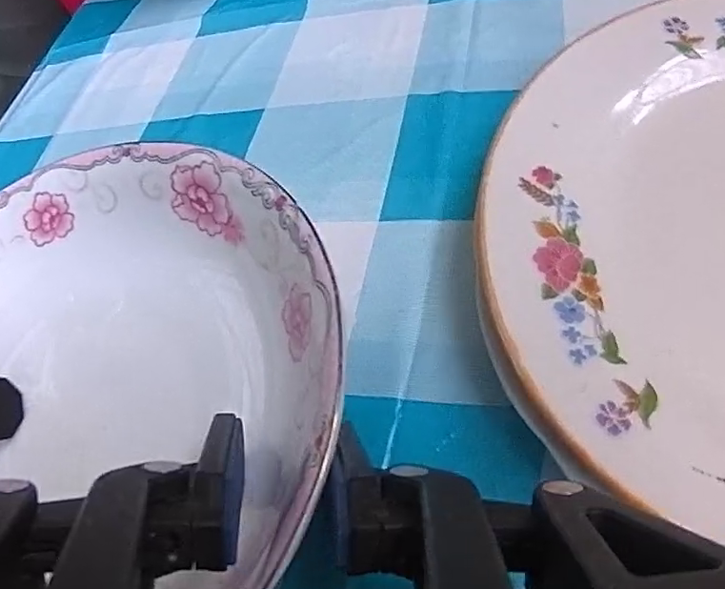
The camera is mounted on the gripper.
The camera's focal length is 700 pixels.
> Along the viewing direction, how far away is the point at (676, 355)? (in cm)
The point at (676, 355) sits about 14.8 centimeters away.
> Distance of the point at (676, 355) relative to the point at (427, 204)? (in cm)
It's about 9.2 centimeters.
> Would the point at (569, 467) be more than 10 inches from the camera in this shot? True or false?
false
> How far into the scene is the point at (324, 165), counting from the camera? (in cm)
The camera is 23.5 centimeters from the point at (324, 165).
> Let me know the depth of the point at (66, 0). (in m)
Around 0.781 meters.
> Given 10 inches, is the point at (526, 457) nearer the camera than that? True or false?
true
